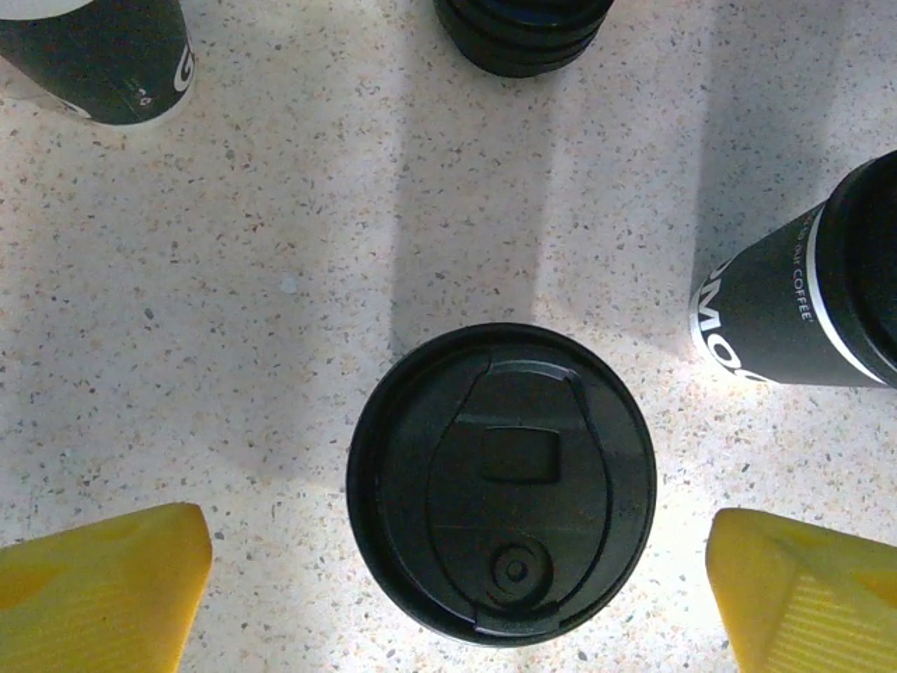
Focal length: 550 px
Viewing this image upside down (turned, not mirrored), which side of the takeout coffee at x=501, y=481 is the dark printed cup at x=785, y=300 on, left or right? left
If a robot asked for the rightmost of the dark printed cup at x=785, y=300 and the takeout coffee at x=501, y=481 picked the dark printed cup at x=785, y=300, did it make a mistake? no
